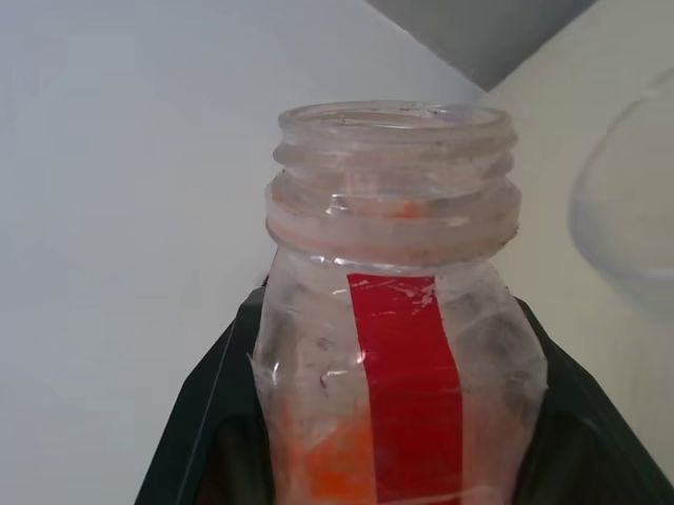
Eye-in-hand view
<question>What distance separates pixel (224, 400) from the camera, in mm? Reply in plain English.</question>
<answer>The z-distance from the camera to pixel (224, 400) is 61 mm.</answer>
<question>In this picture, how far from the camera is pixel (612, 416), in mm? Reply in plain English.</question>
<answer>The estimated depth of pixel (612, 416) from the camera is 63 mm.</answer>
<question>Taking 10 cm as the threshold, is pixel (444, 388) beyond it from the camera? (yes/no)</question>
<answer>no</answer>
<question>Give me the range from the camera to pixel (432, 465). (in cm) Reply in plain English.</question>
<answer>The z-distance from the camera to pixel (432, 465) is 6.1 cm.</answer>
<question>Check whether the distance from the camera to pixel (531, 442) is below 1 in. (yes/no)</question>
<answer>no</answer>
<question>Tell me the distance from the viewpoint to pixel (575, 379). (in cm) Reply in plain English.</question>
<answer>The depth of pixel (575, 379) is 6.8 cm.</answer>
